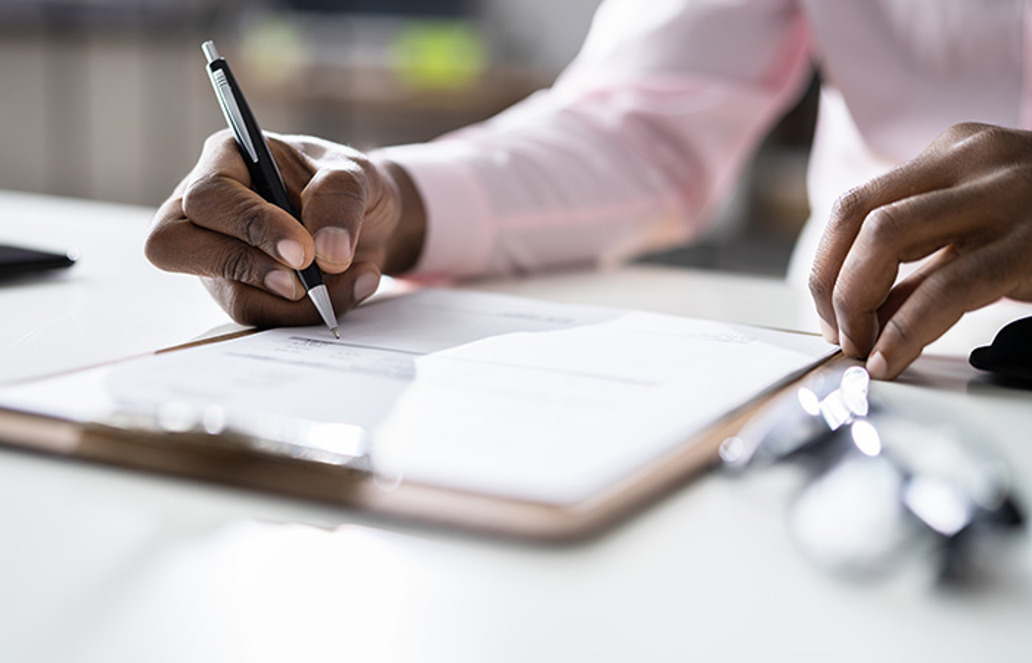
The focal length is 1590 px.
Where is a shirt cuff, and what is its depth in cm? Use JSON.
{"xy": [447, 208], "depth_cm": 78.8}
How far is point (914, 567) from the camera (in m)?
0.43
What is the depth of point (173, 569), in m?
0.43
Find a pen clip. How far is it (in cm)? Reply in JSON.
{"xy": [232, 111], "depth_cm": 65.0}
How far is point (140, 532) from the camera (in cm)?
44.6
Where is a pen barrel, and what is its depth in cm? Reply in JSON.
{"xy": [252, 148], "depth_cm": 64.6}
